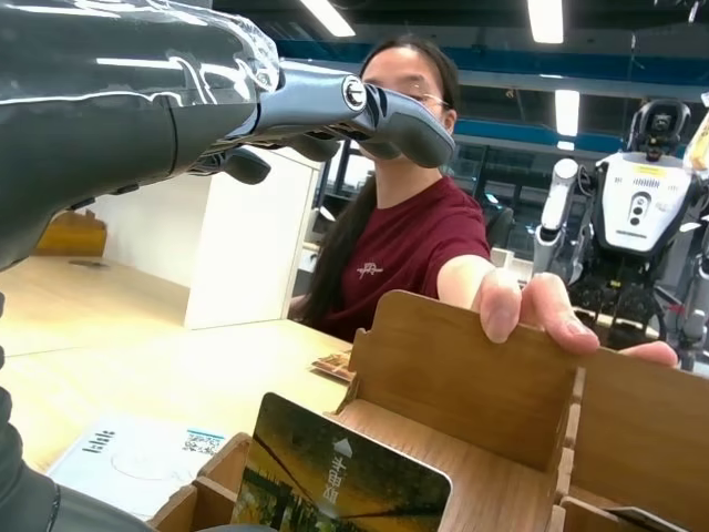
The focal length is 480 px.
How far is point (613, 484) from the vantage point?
0.195 m

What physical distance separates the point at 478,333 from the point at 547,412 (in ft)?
0.138

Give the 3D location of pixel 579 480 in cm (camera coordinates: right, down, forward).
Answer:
(9.1, 8.7, 19.9)

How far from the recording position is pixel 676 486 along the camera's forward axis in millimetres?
186

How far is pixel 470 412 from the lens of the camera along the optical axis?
217mm

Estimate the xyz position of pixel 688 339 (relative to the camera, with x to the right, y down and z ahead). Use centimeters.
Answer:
(113.1, 25.0, 169.3)

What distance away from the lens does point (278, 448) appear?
0.383 ft

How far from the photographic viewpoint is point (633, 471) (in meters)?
0.192

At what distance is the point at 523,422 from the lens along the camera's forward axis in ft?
0.679

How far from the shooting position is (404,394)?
0.752 feet

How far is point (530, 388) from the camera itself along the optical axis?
20.6 cm

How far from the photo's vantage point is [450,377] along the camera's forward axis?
0.220 meters

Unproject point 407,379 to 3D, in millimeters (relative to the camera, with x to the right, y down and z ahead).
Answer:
(24, 54, 228)
